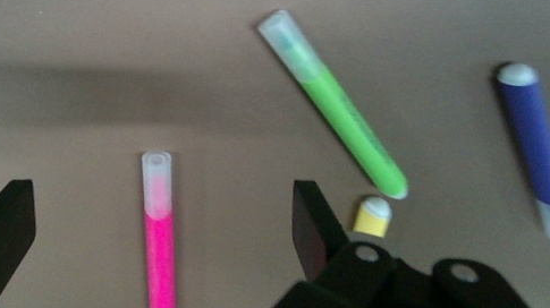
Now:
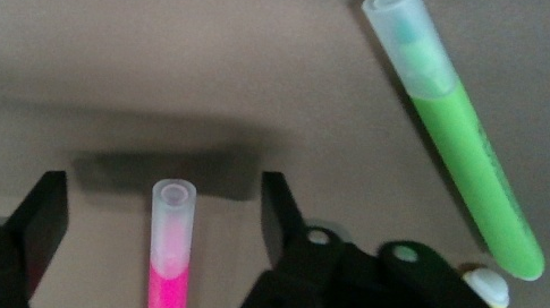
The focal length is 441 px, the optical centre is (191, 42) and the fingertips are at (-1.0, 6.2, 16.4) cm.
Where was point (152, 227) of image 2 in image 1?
[143, 182]
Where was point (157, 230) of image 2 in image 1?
[147, 184]
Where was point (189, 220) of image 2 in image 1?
[168, 175]
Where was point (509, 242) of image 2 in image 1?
[378, 172]
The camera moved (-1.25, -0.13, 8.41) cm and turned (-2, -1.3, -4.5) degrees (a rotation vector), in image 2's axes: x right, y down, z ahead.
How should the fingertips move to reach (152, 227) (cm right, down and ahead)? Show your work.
In image 1: (143, 182)
Lens distortion: small
Corrected for the turn = (143, 182) rotated by (2, 1.3, 4.5) degrees = (143, 161)
Shift in y = 161 - 227 = -66 px
Pixels from centre = 161 - 42 = 119 px
Depth = (focal length * move down - pixels from centre * move ahead) / shift = (441 * (-0.13) - 119 * 8.41) / (-66) = (-57.33 - 1000.79) / (-66) = -1058.12 / (-66) = 16.0 cm
Right of the camera = (x - centre x) * depth / focal length = (152 - 191) * 16.0 / 441 = -1.4 cm
Down from the camera = (y - centre y) * depth / focal length = (227 - 42) * 16.0 / 441 = 6.7 cm
Offset = (right, down, depth) - fingertips = (-1.4, 6.7, 16.0) - (-1.0, 6.2, 16.4) = (-0.4, 0.5, -0.4) cm
Between the fingers? yes
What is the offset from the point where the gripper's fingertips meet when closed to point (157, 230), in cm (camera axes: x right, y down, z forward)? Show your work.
In image 1: (147, 184)
Lens distortion: small
Corrected for the turn = (147, 184) rotated by (2, 1.3, 4.5) degrees = (147, 163)
Shift in y = 163 - 230 = -67 px
Pixels from centre = 163 - 42 = 121 px
Depth = (focal length * move down - pixels from centre * move ahead) / shift = (441 * (-0.13) - 121 * 8.41) / (-67) = (-57.33 - 1017.61) / (-67) = -1074.94 / (-67) = 16.0 cm
Right of the camera = (x - centre x) * depth / focal length = (157 - 191) * 16.0 / 441 = -1.2 cm
Down from the camera = (y - centre y) * depth / focal length = (230 - 42) * 16.0 / 441 = 6.8 cm
Offset = (right, down, depth) - fingertips = (-1.2, 6.8, 16.0) - (-1.0, 6.2, 16.4) = (-0.2, 0.6, -0.4) cm
Between the fingers? yes
